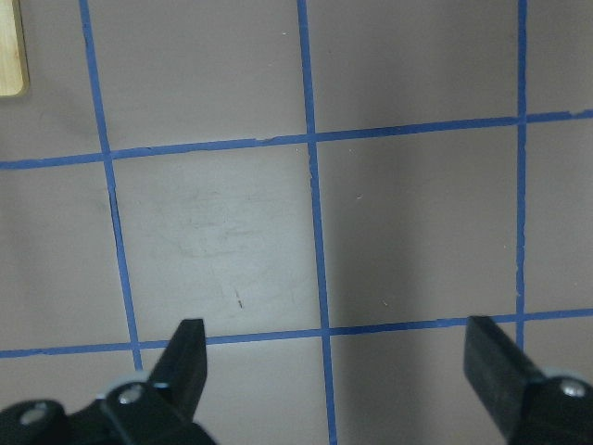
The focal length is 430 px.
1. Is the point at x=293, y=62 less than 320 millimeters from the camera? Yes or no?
no
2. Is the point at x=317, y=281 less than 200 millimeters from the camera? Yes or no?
no
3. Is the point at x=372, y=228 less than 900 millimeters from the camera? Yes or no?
yes
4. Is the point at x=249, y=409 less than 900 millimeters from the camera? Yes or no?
yes
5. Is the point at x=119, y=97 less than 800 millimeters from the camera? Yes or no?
yes
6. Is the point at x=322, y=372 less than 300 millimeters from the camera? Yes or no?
no
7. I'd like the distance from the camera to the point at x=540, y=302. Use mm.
Somewhere near 527 millimeters.
